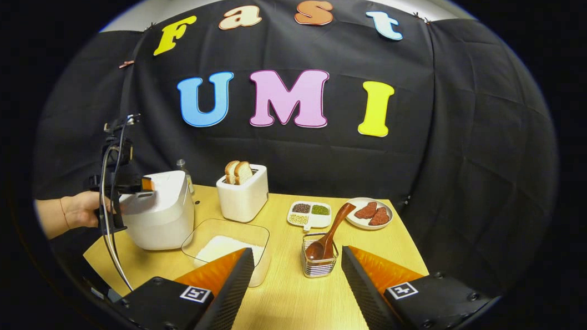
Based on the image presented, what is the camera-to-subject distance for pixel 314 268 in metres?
0.343

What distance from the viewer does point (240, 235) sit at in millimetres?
457

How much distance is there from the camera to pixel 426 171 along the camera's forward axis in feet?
2.534

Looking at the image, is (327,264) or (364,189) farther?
(364,189)

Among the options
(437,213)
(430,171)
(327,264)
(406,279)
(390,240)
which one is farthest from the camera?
(430,171)

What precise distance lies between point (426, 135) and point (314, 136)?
0.635 metres

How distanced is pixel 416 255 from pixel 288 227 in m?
0.451

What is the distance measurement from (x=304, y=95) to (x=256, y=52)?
0.358m

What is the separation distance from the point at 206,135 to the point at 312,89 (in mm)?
587

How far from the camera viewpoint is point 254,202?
2.021ft

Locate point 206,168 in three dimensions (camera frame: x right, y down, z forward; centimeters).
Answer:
(-49.1, 2.1, 91.4)

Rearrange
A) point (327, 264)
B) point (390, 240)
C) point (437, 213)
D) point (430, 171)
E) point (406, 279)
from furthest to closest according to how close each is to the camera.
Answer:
point (430, 171), point (437, 213), point (390, 240), point (327, 264), point (406, 279)

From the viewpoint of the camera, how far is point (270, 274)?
370 millimetres

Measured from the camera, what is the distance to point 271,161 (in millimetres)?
869

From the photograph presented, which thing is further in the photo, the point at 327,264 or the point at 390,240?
the point at 390,240

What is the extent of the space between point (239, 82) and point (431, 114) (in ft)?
3.369

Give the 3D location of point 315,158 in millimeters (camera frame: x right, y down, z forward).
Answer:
(108, -34, 847)

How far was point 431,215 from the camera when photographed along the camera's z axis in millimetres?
687

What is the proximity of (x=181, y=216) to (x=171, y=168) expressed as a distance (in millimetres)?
660

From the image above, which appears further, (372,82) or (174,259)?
(372,82)

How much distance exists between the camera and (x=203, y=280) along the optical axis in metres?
0.078

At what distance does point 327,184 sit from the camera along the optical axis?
0.887m

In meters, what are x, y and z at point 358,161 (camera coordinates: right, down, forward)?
(0.319, -0.024, 0.836)
